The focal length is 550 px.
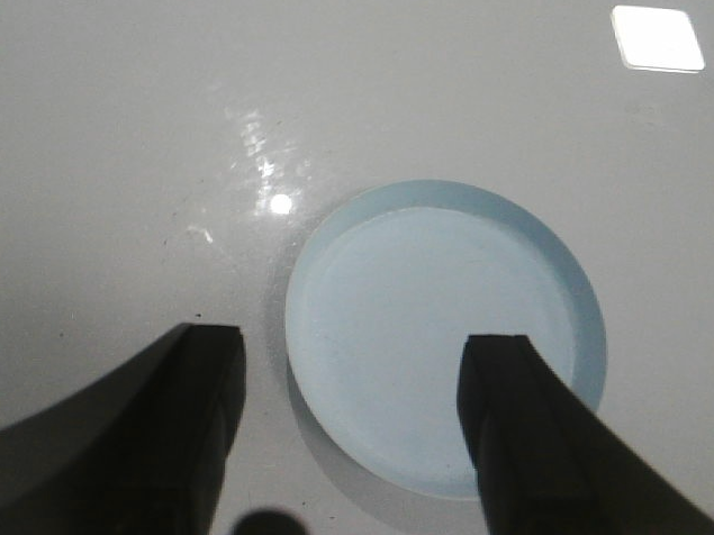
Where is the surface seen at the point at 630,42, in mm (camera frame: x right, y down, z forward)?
(225, -186, 449)

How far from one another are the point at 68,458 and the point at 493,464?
0.061 m

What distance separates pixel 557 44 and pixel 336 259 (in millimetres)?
266

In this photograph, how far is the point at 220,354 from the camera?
0.327ft

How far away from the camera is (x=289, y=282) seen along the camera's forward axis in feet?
1.094

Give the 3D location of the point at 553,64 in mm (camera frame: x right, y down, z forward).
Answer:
(156, -161, 432)

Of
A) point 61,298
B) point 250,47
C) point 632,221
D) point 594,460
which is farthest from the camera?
point 250,47

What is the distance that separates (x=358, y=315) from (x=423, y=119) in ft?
0.522

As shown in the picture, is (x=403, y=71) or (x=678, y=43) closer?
(x=403, y=71)

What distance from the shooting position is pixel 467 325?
1.104ft

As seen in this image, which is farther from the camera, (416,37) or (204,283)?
(416,37)

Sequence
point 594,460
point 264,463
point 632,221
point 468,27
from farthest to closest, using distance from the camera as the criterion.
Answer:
1. point 468,27
2. point 632,221
3. point 264,463
4. point 594,460

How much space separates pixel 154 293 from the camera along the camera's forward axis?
32.7 cm

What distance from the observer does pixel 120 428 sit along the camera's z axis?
80mm

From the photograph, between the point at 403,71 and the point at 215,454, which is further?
the point at 403,71

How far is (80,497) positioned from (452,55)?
0.423m

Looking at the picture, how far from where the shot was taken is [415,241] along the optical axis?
357 millimetres

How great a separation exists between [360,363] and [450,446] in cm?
6.6

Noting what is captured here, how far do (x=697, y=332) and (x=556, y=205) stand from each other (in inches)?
4.56

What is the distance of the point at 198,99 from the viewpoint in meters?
0.388

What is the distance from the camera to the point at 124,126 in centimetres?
37.4

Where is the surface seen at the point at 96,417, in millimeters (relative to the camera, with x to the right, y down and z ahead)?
(-38, 22, 82)

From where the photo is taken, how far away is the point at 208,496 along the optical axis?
83mm
